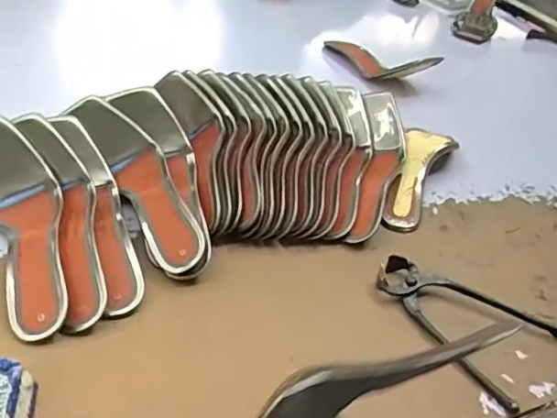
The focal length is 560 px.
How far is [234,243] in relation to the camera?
1.893 feet

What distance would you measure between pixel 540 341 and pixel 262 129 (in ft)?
1.179

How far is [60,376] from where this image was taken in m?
0.425

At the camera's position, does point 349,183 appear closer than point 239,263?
No

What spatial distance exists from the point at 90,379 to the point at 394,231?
1.160 ft

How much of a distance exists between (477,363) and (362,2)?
3.595 feet

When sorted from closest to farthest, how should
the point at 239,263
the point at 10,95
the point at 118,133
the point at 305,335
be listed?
the point at 305,335
the point at 239,263
the point at 118,133
the point at 10,95

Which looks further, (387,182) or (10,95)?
(10,95)

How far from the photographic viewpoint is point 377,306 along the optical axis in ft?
1.704

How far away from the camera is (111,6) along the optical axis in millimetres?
1146

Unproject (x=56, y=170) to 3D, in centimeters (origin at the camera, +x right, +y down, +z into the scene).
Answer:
(-21.8, -3.8, 55.0)

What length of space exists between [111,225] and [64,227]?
44 mm

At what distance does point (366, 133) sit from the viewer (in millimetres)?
705

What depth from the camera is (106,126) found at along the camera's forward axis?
60.0cm

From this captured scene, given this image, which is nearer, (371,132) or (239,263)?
(239,263)

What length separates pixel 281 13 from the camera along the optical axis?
1259mm

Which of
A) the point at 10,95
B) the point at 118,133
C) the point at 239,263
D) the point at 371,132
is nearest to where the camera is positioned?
the point at 239,263

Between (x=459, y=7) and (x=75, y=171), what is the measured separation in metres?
1.010

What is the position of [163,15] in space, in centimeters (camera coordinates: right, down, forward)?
(-24.8, -41.7, 120.4)

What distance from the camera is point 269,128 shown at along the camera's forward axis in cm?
64.9

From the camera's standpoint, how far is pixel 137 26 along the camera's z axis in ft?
3.879

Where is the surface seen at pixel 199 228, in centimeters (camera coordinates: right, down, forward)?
(-7.3, 1.8, 51.7)

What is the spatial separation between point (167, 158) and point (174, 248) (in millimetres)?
133
